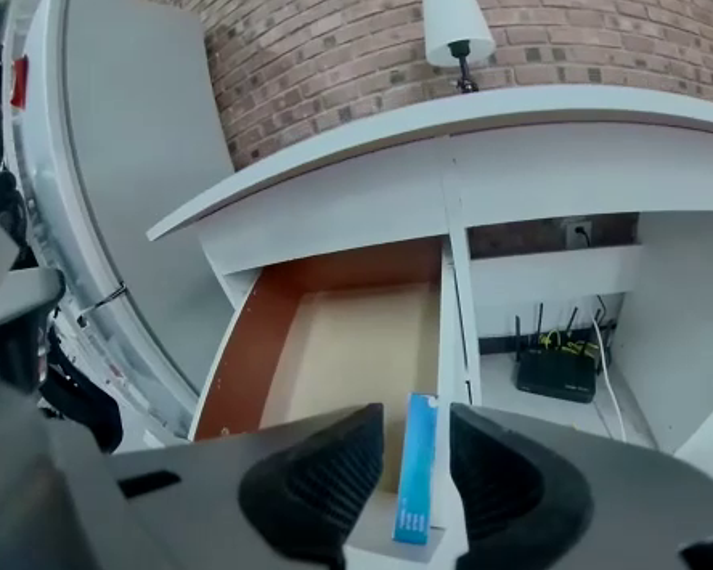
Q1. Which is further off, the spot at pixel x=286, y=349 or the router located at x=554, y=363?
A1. Farther: the router located at x=554, y=363

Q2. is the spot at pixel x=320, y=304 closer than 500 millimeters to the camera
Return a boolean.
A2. True

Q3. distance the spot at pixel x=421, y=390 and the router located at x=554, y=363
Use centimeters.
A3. About 66.9 centimeters, straight-line.

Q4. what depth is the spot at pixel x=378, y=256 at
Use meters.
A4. Approximately 0.333 meters.

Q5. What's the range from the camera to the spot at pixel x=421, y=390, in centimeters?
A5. Close to 25.6 centimeters.

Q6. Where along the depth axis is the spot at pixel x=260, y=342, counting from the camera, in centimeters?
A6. Approximately 35.1 centimeters.

